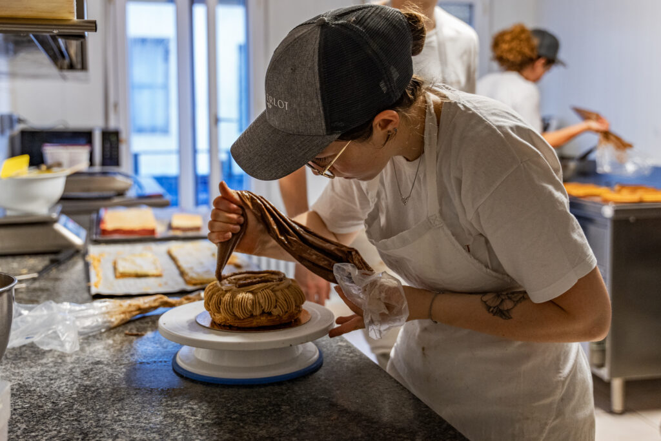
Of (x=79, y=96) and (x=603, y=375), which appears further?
(x=79, y=96)

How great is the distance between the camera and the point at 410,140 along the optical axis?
1.16m

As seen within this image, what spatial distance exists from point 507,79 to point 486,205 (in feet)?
9.80

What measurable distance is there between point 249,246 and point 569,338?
729 millimetres

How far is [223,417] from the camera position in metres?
1.02

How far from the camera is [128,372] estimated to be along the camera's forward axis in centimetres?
119

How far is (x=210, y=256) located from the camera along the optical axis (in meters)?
2.07

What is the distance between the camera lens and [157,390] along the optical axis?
1.11 metres

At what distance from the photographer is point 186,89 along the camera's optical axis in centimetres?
536

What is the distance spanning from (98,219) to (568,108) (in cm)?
403

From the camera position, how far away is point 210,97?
539cm

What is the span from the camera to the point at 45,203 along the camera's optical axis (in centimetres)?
221

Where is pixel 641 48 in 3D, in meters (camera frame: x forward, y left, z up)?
(4.30, -2.13, 1.18)

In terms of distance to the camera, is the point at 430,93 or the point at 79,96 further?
the point at 79,96

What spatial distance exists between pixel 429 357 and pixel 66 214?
215 centimetres

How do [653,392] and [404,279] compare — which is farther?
[653,392]

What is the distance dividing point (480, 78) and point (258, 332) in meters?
4.84

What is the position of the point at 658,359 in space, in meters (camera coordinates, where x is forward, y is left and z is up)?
(3.21, -1.67, -0.71)

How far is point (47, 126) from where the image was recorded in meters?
4.94

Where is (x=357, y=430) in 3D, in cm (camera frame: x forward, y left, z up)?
(97, -4, -32)

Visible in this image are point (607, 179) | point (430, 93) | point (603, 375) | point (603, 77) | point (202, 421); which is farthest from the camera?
point (603, 77)

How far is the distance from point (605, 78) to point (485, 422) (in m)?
4.13

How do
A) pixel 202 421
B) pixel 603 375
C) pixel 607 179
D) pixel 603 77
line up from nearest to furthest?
pixel 202 421
pixel 603 375
pixel 607 179
pixel 603 77
